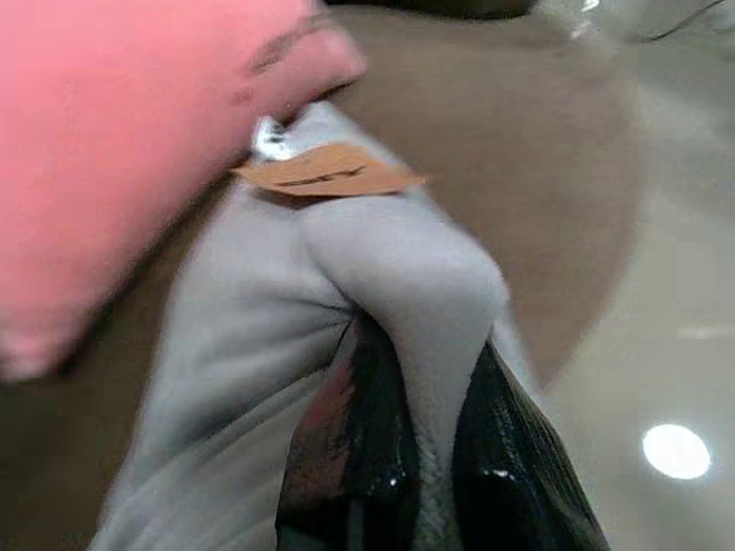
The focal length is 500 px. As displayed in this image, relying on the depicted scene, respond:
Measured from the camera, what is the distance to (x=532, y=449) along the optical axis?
0.203 feet

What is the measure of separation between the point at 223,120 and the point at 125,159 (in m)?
0.084

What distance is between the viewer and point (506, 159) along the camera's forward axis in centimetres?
43.7

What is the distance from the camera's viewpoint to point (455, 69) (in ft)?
1.659

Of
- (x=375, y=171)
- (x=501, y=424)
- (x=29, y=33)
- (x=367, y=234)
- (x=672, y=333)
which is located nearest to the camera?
(x=501, y=424)

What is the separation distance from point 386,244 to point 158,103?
0.989 feet

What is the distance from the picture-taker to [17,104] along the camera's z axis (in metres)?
0.278

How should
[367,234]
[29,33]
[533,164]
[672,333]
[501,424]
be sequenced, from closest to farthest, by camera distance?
[501,424], [367,234], [29,33], [533,164], [672,333]

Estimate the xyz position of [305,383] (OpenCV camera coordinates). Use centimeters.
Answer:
(-1.3, 2.2, 10.3)

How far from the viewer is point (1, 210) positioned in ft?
0.909

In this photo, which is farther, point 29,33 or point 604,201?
point 604,201

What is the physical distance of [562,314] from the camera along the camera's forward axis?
0.393m

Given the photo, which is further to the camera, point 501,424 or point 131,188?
point 131,188

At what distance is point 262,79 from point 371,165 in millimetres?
295

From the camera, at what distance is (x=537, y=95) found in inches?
19.26

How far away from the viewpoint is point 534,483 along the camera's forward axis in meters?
0.059

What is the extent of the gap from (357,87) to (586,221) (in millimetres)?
245

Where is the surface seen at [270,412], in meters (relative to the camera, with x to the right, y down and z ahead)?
(-0.020, 0.028, 0.104)

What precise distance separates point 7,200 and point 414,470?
0.306 meters

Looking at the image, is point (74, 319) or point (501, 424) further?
point (74, 319)

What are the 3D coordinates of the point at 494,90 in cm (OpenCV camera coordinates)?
(12.5, -18.3, 48.8)

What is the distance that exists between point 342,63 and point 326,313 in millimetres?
420

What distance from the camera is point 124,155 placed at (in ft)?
1.046
